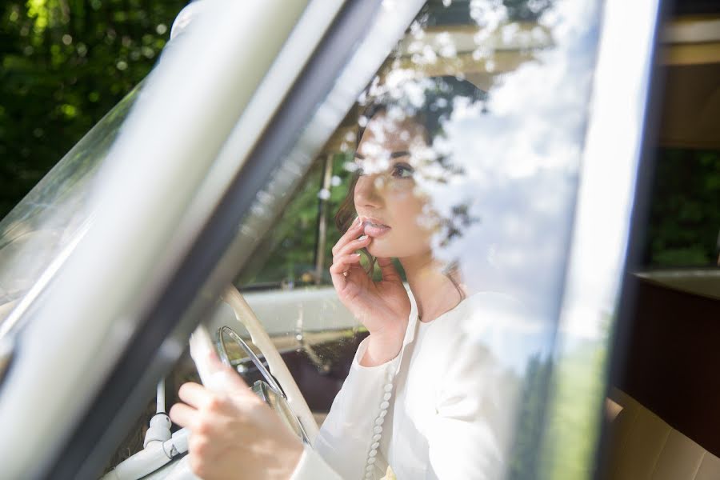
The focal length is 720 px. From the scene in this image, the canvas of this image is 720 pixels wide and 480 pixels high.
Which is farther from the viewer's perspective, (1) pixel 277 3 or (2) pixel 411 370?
(2) pixel 411 370

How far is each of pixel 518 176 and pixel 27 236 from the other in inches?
32.8

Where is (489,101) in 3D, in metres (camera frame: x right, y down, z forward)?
(0.18, -0.19, 1.00)

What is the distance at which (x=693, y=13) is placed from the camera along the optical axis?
1.55 m

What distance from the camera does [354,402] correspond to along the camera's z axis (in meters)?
1.11

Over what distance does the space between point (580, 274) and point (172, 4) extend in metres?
5.01

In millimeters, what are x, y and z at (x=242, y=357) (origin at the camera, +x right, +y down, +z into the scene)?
(-170, 169, 1040)

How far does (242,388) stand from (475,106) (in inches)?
19.7

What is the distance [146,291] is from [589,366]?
0.55 m

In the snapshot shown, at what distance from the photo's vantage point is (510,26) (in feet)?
3.36

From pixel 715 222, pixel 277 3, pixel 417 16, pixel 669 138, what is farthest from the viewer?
pixel 715 222

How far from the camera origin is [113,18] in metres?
5.47

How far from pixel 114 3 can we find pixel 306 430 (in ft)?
16.9

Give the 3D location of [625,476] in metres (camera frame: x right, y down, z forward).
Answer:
(0.60, 0.53, 1.63)

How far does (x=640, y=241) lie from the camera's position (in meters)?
0.93

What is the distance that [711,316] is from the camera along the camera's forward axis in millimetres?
2061

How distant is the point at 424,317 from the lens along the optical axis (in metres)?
1.09

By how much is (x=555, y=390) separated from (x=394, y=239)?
0.30 meters

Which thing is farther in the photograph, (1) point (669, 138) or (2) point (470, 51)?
(1) point (669, 138)

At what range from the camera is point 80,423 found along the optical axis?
834 mm

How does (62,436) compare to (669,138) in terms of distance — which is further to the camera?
(669,138)

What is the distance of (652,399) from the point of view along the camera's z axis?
2.10m

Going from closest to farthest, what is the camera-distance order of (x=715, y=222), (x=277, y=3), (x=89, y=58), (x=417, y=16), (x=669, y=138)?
(x=277, y=3)
(x=417, y=16)
(x=669, y=138)
(x=715, y=222)
(x=89, y=58)
